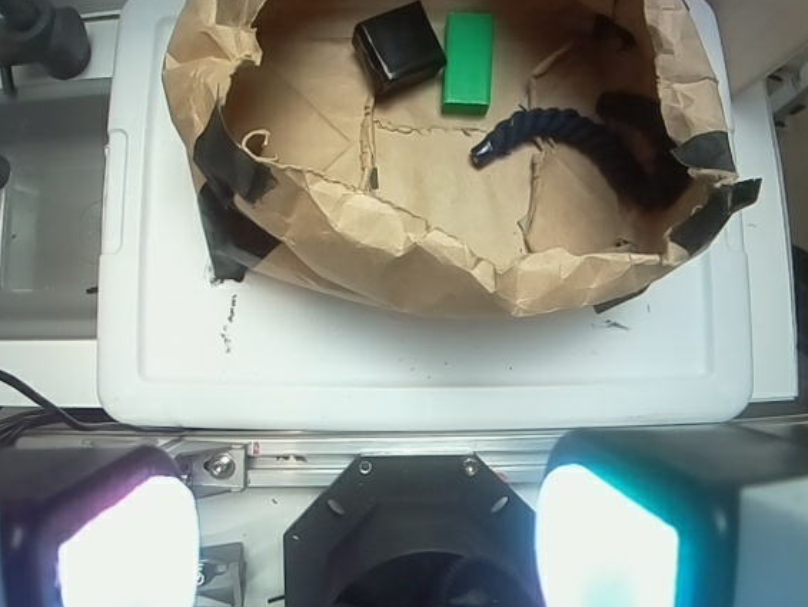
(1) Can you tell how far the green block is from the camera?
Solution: 289 mm
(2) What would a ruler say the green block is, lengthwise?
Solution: 66 mm
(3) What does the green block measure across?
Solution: 29 mm
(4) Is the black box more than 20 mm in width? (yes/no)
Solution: Yes
